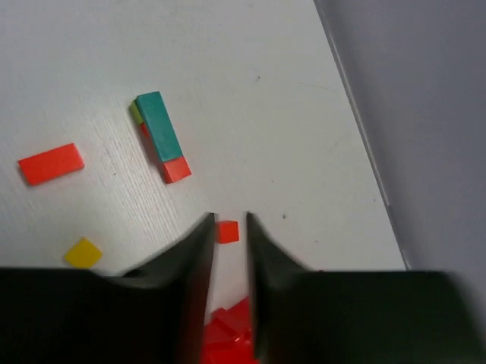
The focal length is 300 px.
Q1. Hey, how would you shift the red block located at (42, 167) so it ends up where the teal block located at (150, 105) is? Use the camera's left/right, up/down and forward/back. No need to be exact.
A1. 91 millimetres to the right, then 67 millimetres up, then 37 millimetres forward

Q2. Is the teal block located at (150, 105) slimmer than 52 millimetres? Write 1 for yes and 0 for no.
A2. 1

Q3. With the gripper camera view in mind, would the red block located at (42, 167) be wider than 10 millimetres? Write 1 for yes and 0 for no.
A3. 1

